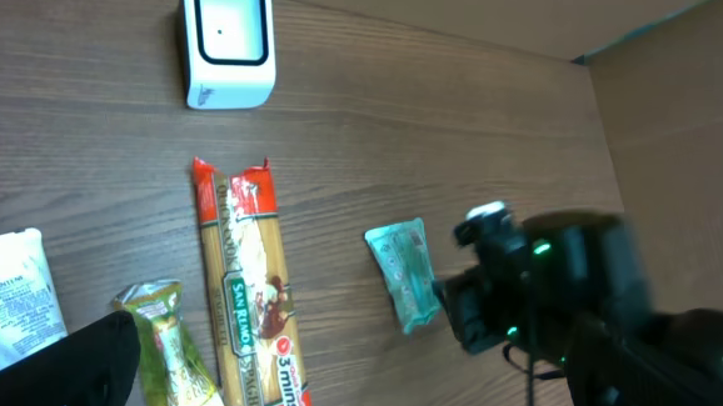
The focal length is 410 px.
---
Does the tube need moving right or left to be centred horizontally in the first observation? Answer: right
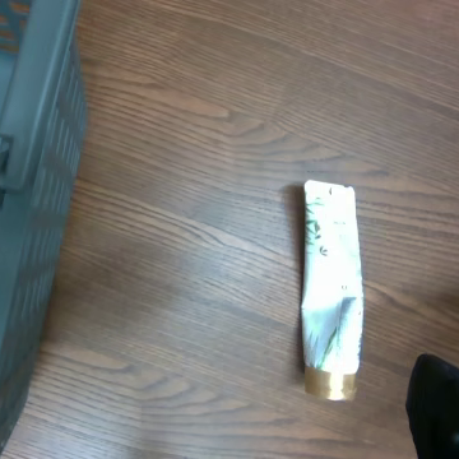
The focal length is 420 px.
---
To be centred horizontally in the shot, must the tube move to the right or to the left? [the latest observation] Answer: left
